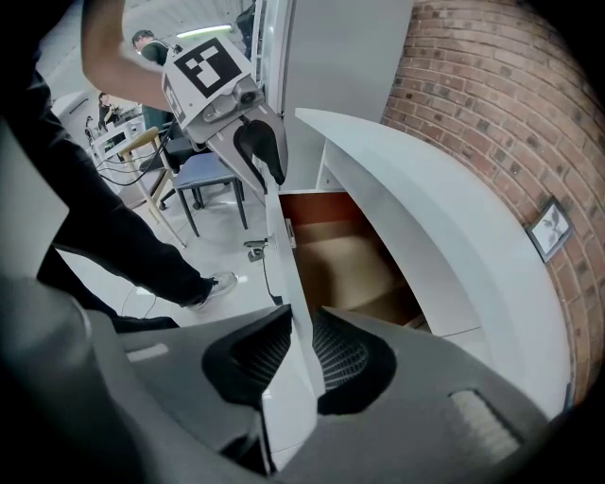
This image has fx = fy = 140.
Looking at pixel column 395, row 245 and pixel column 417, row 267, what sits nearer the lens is pixel column 417, row 267.
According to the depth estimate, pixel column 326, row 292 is 25.5 centimetres from the camera.
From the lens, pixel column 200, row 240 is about 84.8 centimetres away.
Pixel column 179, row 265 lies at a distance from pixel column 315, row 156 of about 76.6 centimetres.
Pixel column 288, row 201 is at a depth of 28.5 centimetres.
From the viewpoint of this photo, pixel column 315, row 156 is 62.5 centimetres away.
